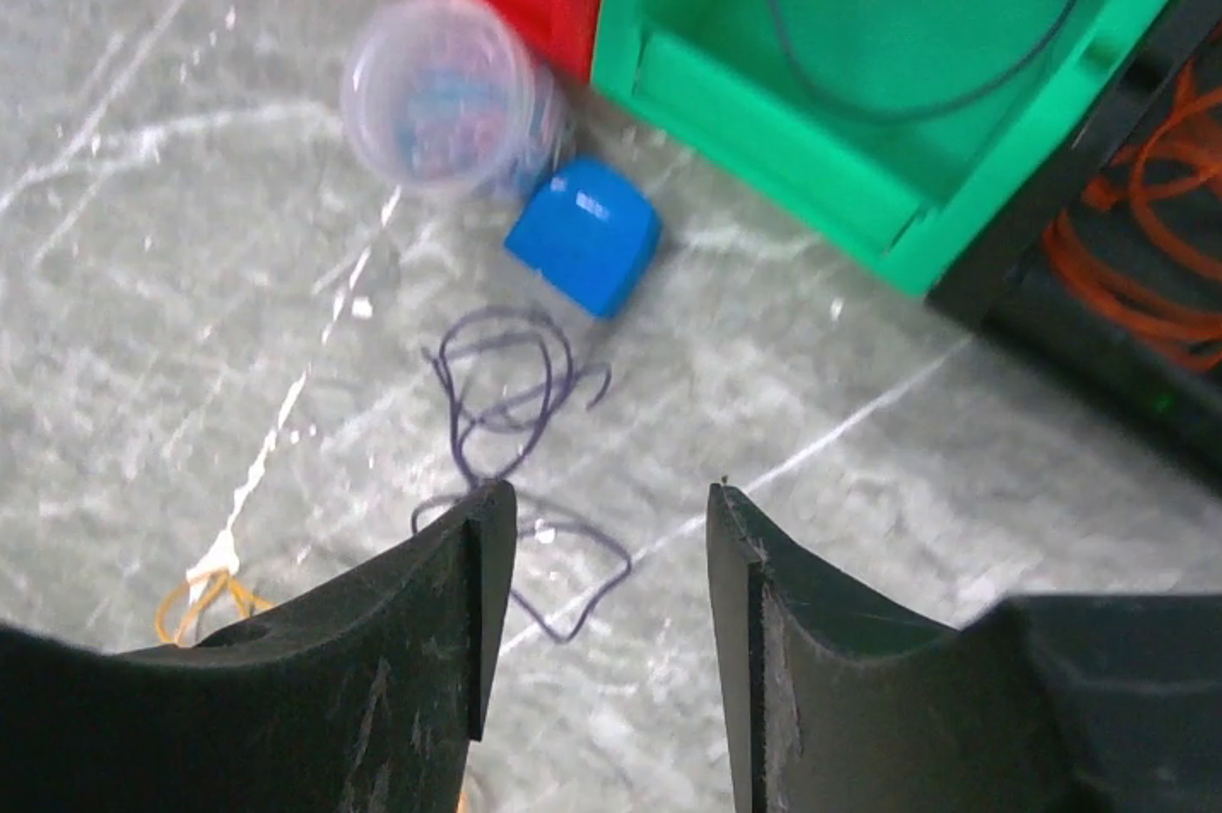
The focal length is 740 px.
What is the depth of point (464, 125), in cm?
23.2
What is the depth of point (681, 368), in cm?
26.1
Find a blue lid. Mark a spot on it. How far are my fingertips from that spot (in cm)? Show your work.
Where the fingertips would meet: at (610, 499), depth ≈ 14.9 cm
Blue lid: at (581, 238), depth ≈ 24.4 cm
Forward = object depth - fingertip depth = 24.4 - 14.9 = 9.5 cm
Right of the fingertips ≈ -1.3 cm
Down from the fingertips ≈ -7.4 cm
Total distance = sqrt(forward^2 + right^2 + down^2) = sqrt(9.5^2 + (-1.3)^2 + (-7.4)^2) = 12.1 cm
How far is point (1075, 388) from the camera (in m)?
0.205
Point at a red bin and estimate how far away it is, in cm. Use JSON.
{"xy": [558, 35], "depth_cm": 22.4}
